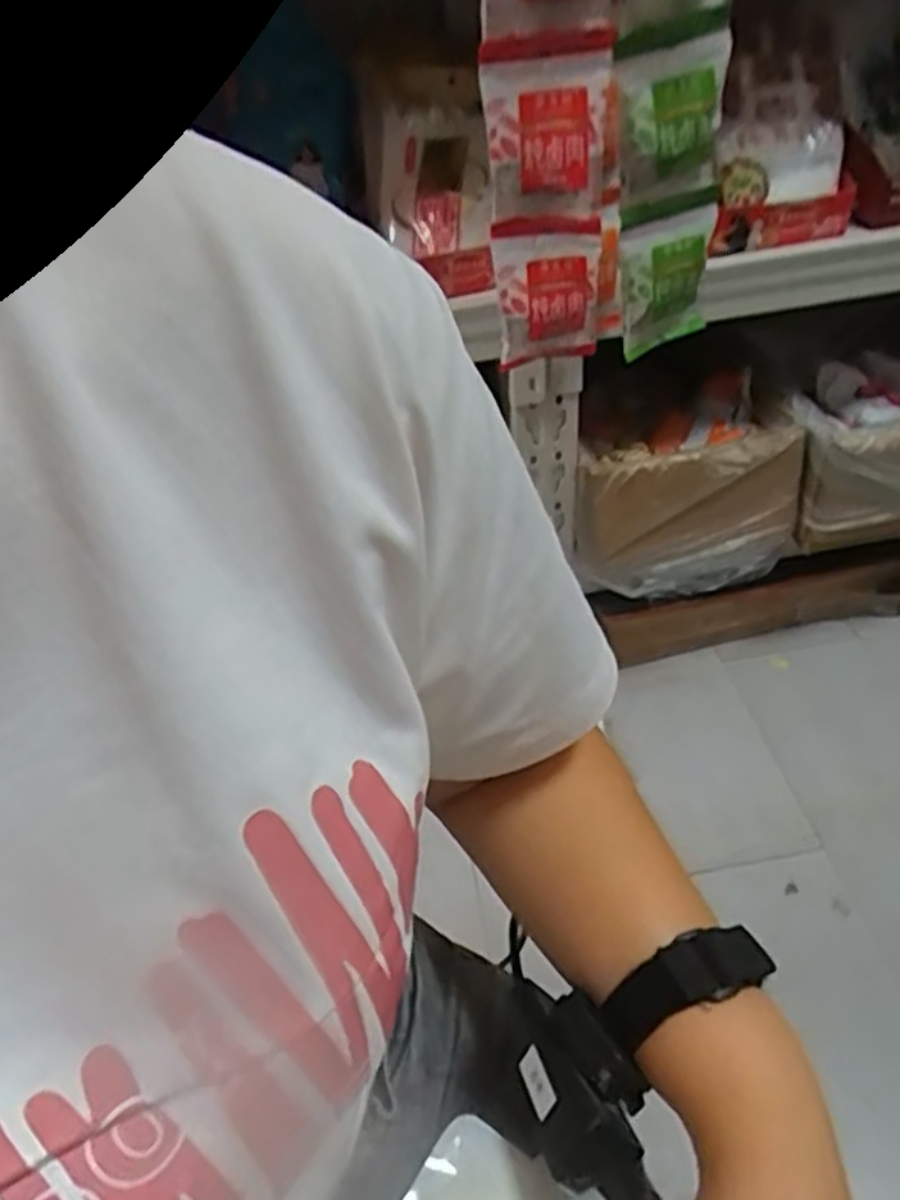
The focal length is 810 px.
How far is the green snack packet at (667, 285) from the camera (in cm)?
71.9
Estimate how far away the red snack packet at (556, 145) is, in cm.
60.7
